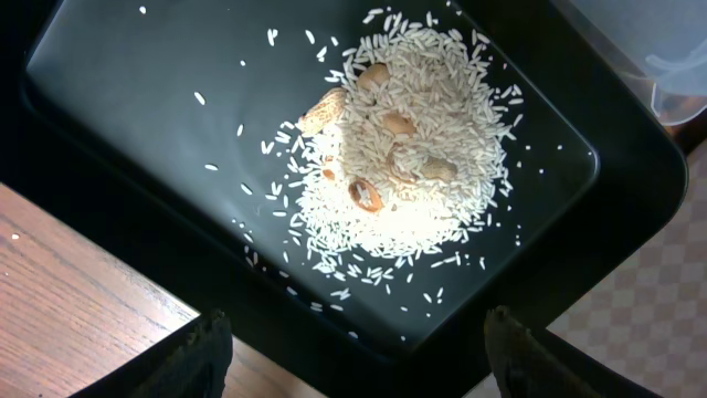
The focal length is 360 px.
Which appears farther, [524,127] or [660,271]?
[660,271]

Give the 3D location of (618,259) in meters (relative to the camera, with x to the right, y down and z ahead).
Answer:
(0.116, 0.027, 0.158)

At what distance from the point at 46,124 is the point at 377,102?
16.0 cm

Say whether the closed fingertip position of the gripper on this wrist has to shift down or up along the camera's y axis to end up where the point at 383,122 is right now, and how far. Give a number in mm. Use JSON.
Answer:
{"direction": "up", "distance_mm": 70}

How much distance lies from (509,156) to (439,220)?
0.048 meters

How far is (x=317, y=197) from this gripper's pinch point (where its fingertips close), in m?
0.097

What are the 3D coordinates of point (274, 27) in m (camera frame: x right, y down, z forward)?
(-0.037, -0.078, 0.162)

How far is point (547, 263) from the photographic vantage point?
18.5 centimetres

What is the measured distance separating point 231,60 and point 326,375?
0.527 feet

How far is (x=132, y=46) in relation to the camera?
164 millimetres

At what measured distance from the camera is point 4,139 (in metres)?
0.152

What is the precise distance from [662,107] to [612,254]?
0.076 metres

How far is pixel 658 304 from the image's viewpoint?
0.683ft

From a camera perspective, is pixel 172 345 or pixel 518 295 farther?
pixel 518 295

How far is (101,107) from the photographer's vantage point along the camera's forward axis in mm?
172

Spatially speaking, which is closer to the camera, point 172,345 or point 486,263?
point 172,345

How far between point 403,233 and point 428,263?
25mm

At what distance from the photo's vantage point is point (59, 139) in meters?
0.173

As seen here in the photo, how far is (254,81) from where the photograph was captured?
16.9 cm

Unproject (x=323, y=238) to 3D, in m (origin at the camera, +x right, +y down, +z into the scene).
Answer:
(-0.018, 0.021, 0.192)

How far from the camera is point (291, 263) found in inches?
7.75

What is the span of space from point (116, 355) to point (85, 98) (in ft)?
0.495

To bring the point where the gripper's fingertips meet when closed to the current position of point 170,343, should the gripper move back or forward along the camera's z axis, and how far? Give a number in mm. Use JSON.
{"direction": "back", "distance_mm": 20}

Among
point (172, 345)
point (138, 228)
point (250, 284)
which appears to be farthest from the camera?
point (250, 284)

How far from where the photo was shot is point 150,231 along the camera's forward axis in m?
0.171

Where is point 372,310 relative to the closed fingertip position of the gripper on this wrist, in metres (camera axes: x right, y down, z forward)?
(0.010, 0.030, 0.111)

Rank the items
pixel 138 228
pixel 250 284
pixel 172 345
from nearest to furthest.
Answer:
pixel 172 345
pixel 138 228
pixel 250 284
